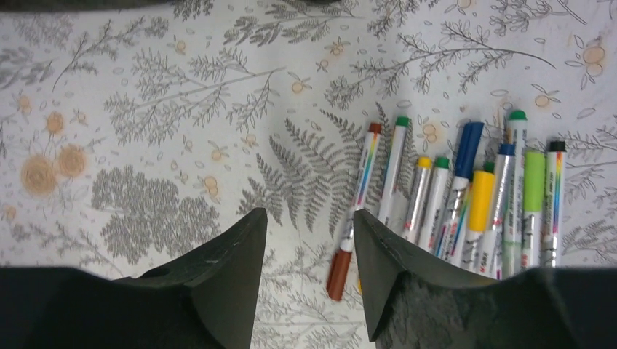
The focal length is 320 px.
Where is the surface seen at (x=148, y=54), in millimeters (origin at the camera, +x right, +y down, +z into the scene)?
(-140, -107, 268)

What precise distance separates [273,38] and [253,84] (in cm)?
3.9

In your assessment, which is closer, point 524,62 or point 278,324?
point 524,62

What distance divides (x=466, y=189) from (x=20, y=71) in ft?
1.329

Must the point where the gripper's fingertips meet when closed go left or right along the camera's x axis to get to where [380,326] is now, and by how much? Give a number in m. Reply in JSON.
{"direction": "right", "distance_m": 0.021}

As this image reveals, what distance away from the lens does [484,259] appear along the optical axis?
21.9cm

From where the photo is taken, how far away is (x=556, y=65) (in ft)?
0.708

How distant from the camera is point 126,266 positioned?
11.40 inches

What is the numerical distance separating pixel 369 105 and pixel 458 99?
64mm

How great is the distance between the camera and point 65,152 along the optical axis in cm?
29.1

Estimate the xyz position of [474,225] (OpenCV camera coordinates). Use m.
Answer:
(0.113, 0.033, 0.217)

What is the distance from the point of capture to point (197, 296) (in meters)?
0.061

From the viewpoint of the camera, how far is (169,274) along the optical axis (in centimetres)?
7.2

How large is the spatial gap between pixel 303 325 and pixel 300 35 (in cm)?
23.6

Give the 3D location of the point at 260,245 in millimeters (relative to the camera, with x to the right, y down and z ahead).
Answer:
(-21, 28, 130)

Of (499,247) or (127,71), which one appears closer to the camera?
(499,247)

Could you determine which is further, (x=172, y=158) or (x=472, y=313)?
(x=172, y=158)

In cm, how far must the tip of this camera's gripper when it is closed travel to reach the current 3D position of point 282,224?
11.5

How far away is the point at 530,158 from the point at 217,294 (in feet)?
0.749

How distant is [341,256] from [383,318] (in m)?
0.159

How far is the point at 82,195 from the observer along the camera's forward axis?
29.2 centimetres

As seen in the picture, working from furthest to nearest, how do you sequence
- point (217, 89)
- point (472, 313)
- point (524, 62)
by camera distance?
1. point (217, 89)
2. point (524, 62)
3. point (472, 313)

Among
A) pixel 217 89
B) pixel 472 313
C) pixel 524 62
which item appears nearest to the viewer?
pixel 472 313

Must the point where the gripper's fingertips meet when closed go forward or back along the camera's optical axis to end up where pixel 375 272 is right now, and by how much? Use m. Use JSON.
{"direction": "back", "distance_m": 0.050}

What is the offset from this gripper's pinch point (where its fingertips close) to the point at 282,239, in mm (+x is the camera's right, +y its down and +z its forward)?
(-23, 33, 112)

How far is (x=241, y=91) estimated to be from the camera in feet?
0.842

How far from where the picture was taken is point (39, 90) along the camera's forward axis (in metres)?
0.290
